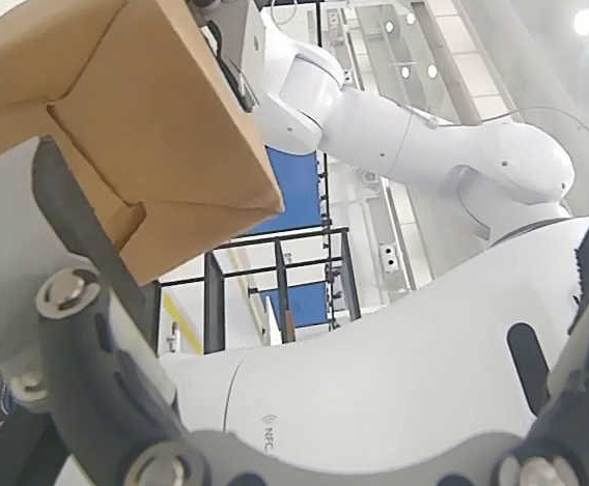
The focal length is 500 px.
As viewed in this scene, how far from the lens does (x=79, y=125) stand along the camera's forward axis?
13.8 cm

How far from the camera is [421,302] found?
0.467 metres

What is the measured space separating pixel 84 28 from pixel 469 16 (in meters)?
7.144

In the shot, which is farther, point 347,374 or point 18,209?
point 347,374

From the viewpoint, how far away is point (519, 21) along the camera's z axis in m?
5.360

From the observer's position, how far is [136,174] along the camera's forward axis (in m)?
0.150

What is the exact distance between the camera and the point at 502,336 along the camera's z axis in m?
0.398

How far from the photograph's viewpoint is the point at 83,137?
0.141m

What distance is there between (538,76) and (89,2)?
20.115 feet

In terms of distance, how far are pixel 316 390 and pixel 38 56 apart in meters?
0.387

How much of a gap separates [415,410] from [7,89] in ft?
1.216

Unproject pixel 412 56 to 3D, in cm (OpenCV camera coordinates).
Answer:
(162.5, -258.0, 651.8)

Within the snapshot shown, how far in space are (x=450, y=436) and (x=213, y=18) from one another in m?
0.344

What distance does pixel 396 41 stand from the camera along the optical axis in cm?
660.9

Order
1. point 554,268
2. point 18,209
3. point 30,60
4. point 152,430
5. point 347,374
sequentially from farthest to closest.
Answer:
point 347,374
point 554,268
point 30,60
point 18,209
point 152,430

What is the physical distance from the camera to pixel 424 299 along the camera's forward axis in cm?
46.7

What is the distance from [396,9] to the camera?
6679mm

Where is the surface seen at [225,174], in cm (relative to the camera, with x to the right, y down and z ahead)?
(-2.0, -2.0, 15.0)

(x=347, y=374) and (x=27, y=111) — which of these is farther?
(x=347, y=374)

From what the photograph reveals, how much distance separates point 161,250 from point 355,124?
385 millimetres

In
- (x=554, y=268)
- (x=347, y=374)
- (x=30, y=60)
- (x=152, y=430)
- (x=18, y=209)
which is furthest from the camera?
(x=347, y=374)

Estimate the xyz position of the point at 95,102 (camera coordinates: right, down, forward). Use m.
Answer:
(-0.053, -0.037, 0.133)

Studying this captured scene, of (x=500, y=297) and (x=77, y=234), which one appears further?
(x=500, y=297)
